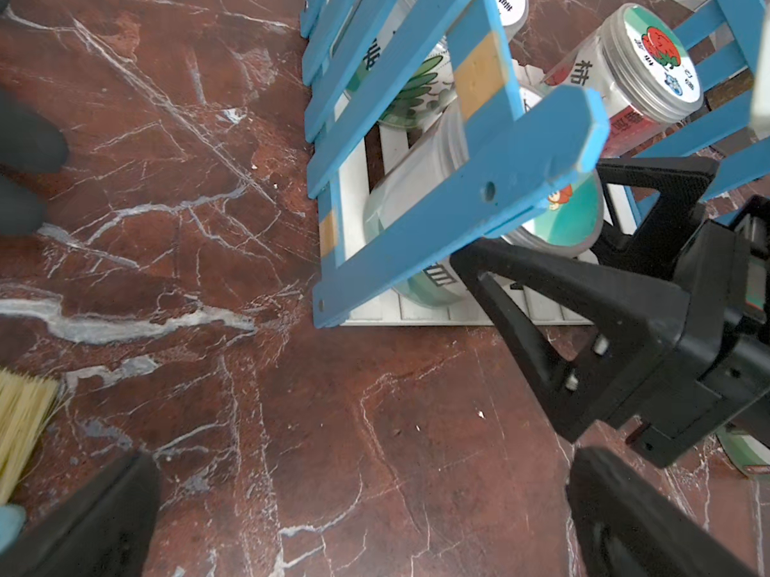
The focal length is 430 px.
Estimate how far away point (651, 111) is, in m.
0.284
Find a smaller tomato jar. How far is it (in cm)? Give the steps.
Pixel: (631, 60)
Edge pixels: (585, 38), (666, 127)
Span in pixels = √((666 - 585)² + (127 - 38)²) = 120 px
True span ≈ 7.9 cm
Distance from the camera = focal length · true span / span in pixels = 430 · 7.9 / 120 = 28.3 cm
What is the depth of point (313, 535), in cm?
19.2
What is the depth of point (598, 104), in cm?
9.3
